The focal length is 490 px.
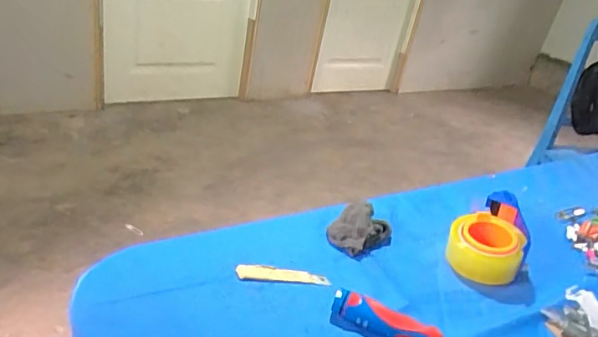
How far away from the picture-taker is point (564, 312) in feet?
2.088

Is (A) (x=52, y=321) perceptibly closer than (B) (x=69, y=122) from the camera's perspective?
Yes

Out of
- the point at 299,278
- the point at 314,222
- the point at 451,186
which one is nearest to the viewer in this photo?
the point at 299,278

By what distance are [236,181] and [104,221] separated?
1.937 ft

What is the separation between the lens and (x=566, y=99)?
5.566ft

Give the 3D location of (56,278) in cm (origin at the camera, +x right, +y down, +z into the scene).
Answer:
(-70.4, 32.1, 141.4)

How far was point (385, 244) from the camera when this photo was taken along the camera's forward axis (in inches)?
29.03

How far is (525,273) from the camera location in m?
0.719

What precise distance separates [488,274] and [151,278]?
458 millimetres

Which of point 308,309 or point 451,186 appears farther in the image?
point 451,186

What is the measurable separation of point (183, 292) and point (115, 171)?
156.5 cm

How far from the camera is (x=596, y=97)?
5.387 ft

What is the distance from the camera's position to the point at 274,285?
0.613 metres

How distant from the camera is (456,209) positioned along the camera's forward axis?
838 millimetres

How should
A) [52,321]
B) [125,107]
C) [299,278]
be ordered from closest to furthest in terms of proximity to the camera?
[299,278] < [52,321] < [125,107]

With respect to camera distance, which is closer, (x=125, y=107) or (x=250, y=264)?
(x=250, y=264)

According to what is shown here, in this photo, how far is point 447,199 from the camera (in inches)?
34.08

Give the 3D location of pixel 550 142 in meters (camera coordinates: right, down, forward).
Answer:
(0.882, -0.091, 1.746)

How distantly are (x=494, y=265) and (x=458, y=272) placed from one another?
0.160 ft

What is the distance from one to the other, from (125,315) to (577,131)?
68.25 inches

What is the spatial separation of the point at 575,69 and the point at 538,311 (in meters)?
1.249

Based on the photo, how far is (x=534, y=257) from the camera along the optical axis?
29.93 inches

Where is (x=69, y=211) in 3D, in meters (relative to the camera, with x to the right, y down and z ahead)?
(-0.792, 0.151, 1.686)
